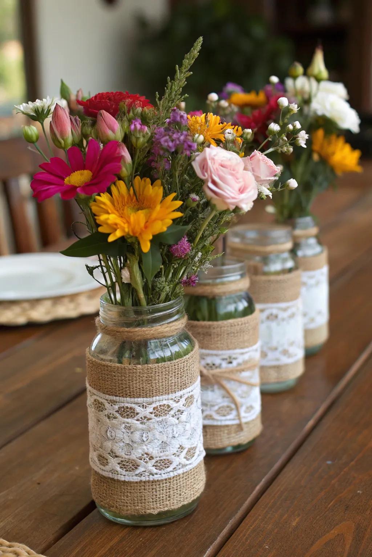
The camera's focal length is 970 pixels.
How far is the red carnation at (112, 102) to the white lace trim at (145, 434)?
A) 46.3 cm
B) 78.6 cm
C) 27.3 cm
-> C
How far is the twine bow at (231, 376) to the burlap wrapped jar at (145, 414)?
A) 15.4 cm
B) 10.2 cm
C) 6.7 cm
-> A
How far is the spot at pixel (70, 145) to the spot at pixel (44, 328)?
A) 51.5 cm
B) 180.4 cm
C) 96.4 cm
-> A
How far is the spot at pixel (116, 250) to the spot at pixel (74, 379)?
A) 56.0 cm
B) 39.3 cm
-> B
Which sits further from the lens, the twine bow or the white lace trim at (145, 434)?
A) the twine bow
B) the white lace trim
-> A
Who's closer to the camera, the spot at pixel (74, 379) or the red carnation at (112, 102)?
A) the red carnation at (112, 102)
B) the spot at pixel (74, 379)
-> A
